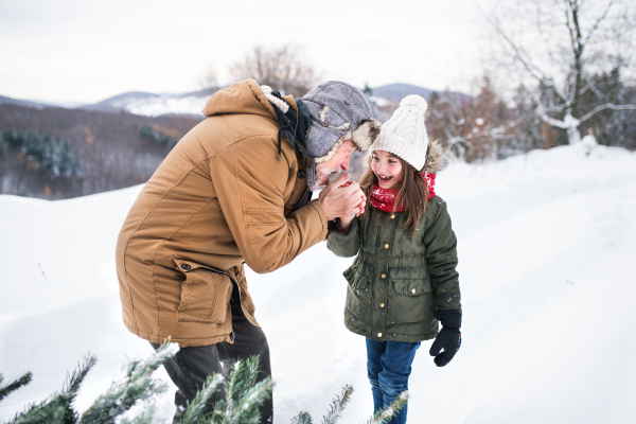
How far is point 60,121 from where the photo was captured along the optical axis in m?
22.8

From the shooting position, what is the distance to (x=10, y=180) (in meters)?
17.4

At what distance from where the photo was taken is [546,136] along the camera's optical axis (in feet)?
58.9

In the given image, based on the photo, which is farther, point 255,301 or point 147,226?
point 255,301

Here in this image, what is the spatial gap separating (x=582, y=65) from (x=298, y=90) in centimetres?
1835

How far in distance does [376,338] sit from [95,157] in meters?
25.3

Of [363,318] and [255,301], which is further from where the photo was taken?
[255,301]

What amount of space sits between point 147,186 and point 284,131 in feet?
2.05

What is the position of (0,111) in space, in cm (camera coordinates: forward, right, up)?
(1805, -1475, 466)

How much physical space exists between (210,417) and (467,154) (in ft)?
59.3

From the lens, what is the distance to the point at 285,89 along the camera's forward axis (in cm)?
2906

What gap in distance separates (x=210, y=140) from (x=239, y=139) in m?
0.13

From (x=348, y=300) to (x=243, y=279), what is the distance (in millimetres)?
710

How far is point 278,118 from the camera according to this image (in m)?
1.60

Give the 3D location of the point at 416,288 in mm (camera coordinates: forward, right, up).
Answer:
(2168, 547, -429)

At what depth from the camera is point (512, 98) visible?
16.1m

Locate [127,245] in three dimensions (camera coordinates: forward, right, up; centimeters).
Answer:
(159, -78, -14)

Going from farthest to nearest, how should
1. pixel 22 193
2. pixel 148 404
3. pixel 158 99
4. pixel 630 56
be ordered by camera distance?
pixel 158 99 → pixel 22 193 → pixel 630 56 → pixel 148 404

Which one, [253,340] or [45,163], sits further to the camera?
[45,163]

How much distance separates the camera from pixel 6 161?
58.1 ft

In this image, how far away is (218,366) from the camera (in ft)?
5.56

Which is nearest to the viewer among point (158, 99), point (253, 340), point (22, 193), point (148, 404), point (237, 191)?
point (148, 404)

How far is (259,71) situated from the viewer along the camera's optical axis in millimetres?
29094
